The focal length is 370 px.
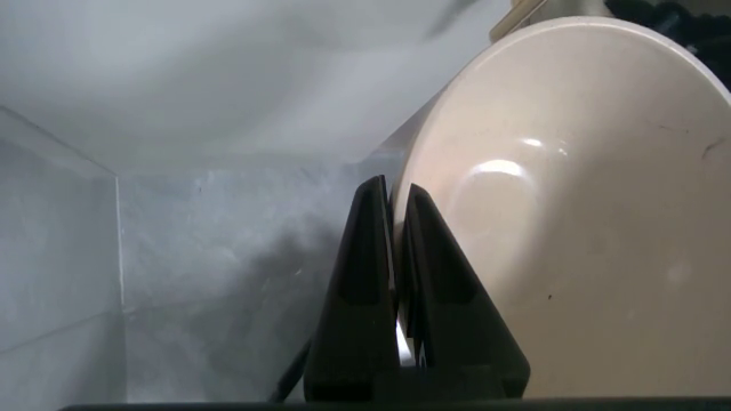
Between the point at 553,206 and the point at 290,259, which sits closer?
the point at 553,206

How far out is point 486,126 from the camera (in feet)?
0.485

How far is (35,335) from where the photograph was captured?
408mm

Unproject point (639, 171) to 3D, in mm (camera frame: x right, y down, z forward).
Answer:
(117, -16, 159)

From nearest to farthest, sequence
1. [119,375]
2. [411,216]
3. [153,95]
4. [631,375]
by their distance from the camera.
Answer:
1. [411,216]
2. [631,375]
3. [153,95]
4. [119,375]

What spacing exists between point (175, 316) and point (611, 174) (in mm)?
708

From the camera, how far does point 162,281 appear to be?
66.8 cm

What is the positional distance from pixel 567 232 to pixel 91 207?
63.8 cm

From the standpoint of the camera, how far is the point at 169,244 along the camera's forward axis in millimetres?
675

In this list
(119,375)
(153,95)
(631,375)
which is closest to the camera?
(631,375)

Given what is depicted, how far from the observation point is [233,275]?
701 millimetres

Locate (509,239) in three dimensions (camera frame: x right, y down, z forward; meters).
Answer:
(0.068, 0.014, 0.175)

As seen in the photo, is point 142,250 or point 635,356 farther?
point 142,250

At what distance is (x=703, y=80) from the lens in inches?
5.06

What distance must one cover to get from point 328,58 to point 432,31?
0.258 feet

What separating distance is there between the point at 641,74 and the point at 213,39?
0.751 ft

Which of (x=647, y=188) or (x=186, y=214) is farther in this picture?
(x=186, y=214)

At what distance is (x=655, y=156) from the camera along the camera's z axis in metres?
0.153

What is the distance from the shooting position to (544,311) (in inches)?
6.69

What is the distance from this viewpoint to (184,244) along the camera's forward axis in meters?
0.682

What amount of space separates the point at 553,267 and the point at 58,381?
22.19 inches

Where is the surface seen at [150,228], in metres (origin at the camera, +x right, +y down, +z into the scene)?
(-0.386, 0.034, 0.668)

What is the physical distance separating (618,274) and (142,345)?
73.2cm
